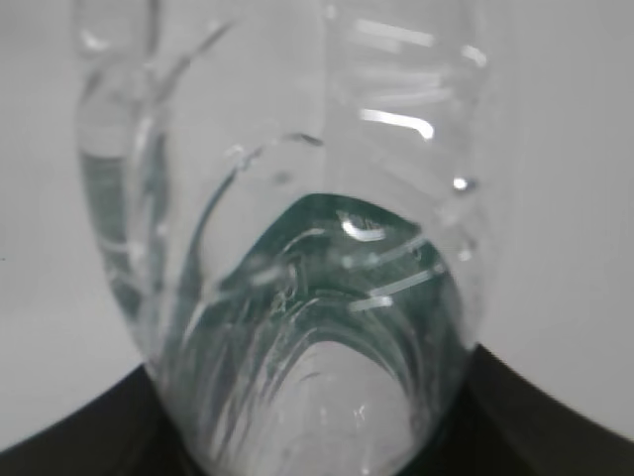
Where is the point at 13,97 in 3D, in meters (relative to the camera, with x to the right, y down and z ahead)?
(-0.158, -0.063, 0.253)

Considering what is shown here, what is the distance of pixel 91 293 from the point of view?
1.154 ft

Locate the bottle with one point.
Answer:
(296,249)

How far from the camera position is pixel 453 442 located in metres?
0.09

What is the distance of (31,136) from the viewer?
0.27m

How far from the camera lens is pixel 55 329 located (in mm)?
323

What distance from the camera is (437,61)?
1.129 feet

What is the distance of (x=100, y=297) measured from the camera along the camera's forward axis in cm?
36.3

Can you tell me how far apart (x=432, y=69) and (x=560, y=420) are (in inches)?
12.17

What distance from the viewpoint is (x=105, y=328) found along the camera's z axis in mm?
377

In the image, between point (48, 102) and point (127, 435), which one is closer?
point (127, 435)

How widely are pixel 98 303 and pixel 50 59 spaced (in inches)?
6.95

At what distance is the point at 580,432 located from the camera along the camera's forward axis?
68 mm

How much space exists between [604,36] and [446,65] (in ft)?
0.49

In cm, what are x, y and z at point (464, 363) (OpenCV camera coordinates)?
(2.6, 2.6, 8.8)

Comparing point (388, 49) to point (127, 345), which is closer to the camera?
point (388, 49)

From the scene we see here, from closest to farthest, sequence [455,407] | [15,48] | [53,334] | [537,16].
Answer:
[455,407]
[15,48]
[53,334]
[537,16]

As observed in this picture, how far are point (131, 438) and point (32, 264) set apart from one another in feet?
0.88
